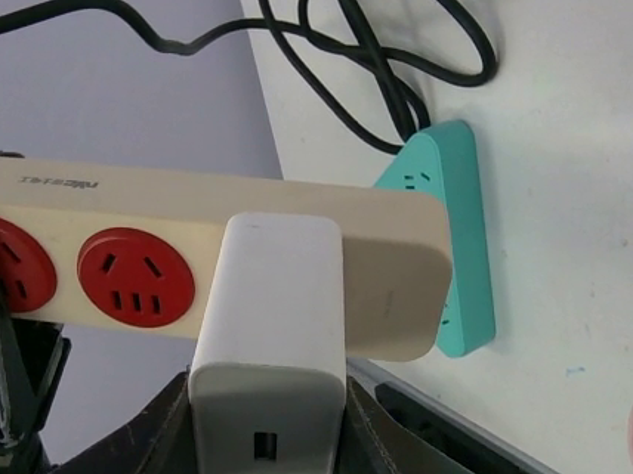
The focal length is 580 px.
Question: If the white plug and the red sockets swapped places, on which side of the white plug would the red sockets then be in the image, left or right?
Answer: right

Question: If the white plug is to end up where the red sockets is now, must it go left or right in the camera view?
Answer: left

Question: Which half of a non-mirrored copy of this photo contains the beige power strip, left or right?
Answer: left

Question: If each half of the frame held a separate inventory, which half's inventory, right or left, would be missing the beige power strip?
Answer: right

